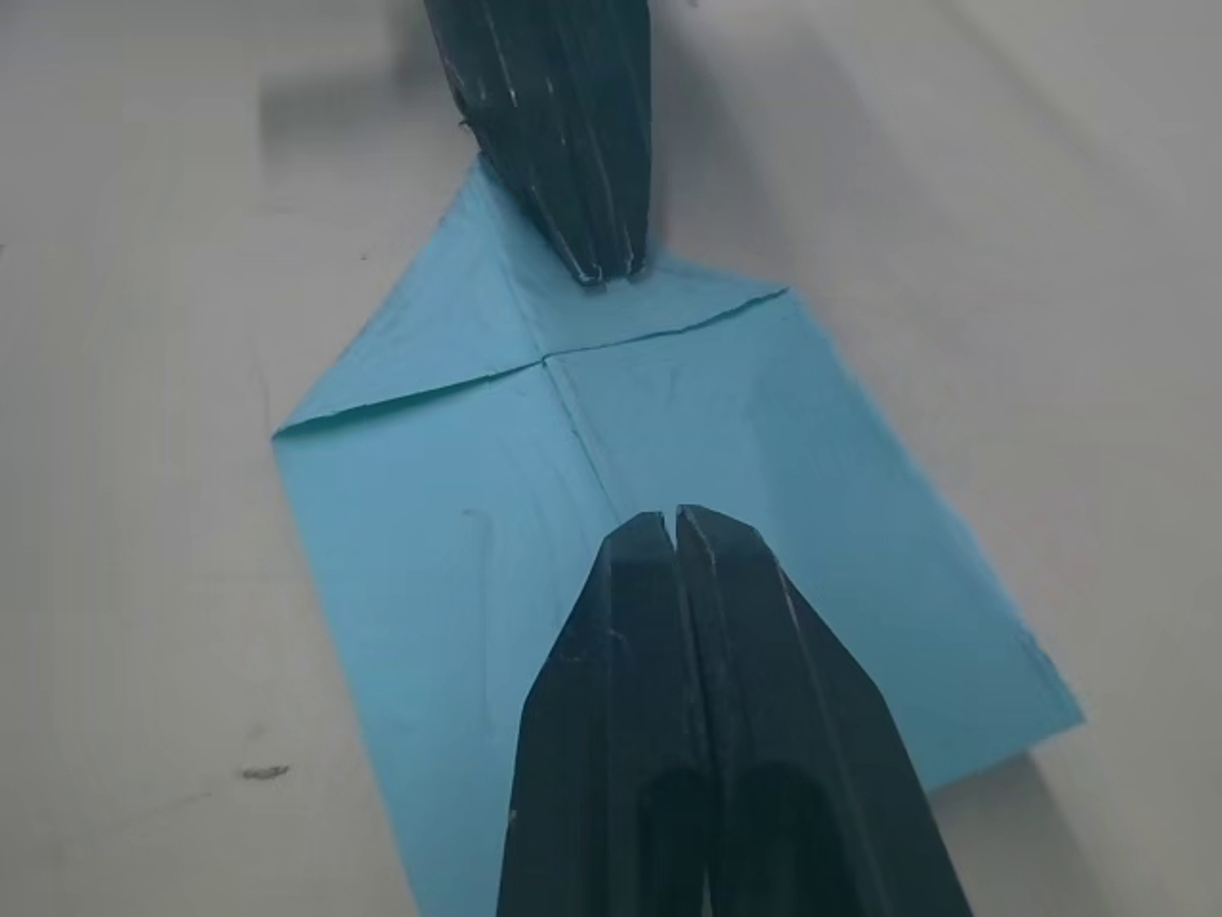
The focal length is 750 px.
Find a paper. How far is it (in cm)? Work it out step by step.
Pixel: (516, 409)
Opposite edges: (322, 598), (881, 421)
Size in pixels = sqrt((881 - 322)^2 + (598 - 421)^2) = 586 px
Real size ≈ 8.8 cm
Distance from the camera = focal length * real size / size in pixels = 750 * 8.8 / 586 = 11.3 cm
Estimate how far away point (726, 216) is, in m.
0.144
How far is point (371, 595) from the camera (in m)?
0.099
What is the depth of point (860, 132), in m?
0.163
